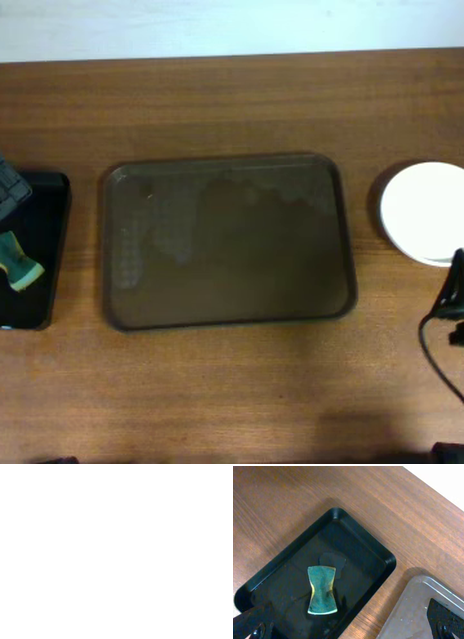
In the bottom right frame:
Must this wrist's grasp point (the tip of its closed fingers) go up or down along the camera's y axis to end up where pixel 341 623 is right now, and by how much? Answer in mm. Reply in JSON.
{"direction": "down", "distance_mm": 110}

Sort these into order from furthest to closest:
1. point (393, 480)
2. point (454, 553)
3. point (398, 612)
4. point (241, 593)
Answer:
point (393, 480) > point (454, 553) > point (398, 612) > point (241, 593)

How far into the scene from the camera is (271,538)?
34.5cm

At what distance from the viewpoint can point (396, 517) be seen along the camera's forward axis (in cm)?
40.4

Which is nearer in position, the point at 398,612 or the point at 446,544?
the point at 398,612

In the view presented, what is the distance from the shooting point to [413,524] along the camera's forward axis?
0.406 m

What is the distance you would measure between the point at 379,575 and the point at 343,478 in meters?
0.270

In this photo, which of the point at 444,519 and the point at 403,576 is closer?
the point at 403,576

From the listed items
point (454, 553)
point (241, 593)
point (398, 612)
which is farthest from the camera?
point (454, 553)

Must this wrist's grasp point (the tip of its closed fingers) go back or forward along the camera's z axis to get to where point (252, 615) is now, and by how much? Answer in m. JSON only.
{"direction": "back", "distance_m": 0.019}

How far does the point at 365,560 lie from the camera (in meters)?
0.359

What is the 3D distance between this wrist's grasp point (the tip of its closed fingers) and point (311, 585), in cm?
22.5

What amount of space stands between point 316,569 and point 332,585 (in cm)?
4.7

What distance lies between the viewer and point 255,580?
297 millimetres

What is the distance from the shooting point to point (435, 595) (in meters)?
0.358

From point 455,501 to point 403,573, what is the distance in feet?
0.880

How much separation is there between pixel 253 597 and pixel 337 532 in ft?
0.716

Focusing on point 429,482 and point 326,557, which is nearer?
point 326,557

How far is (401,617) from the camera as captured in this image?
336mm

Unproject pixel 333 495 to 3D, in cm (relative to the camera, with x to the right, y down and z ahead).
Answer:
(-3.8, -14.3, 39.7)

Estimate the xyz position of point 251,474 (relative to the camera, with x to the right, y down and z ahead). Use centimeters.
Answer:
(-23.5, -18.9, 38.2)

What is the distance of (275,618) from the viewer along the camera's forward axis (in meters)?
0.303

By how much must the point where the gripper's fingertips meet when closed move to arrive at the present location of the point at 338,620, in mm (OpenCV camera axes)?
(-22, 105, 222)

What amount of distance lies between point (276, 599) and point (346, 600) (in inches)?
5.55

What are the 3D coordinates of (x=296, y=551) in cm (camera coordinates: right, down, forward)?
(-11.3, -0.3, 34.1)

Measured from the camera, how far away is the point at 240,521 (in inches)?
13.66

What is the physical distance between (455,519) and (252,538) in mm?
522
